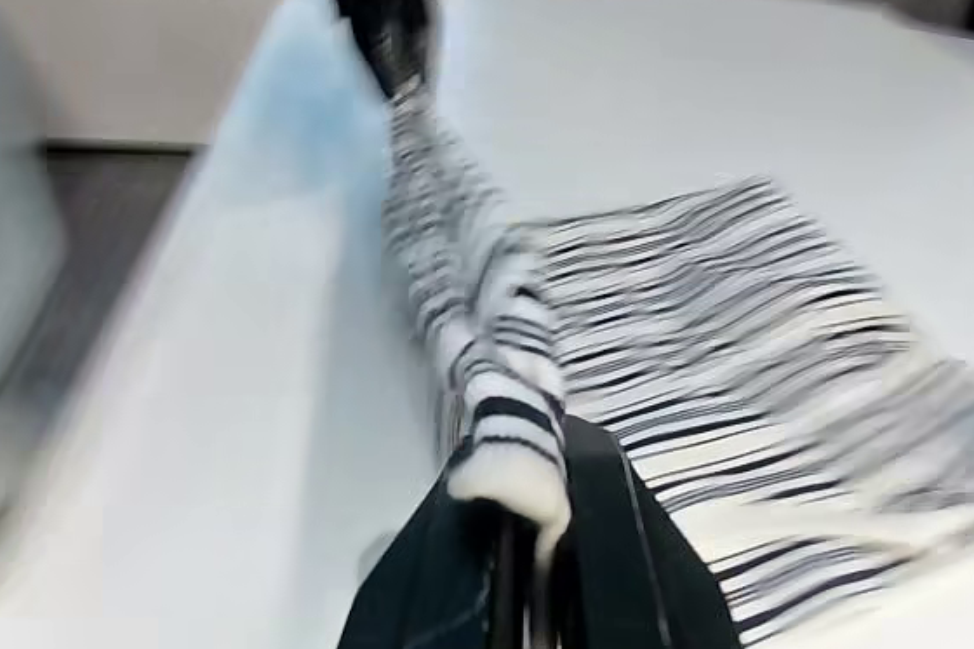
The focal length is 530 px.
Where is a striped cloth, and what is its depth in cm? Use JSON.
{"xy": [813, 444], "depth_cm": 23.0}
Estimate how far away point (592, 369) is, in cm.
24.5
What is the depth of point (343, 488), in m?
0.201
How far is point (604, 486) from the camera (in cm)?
6.9
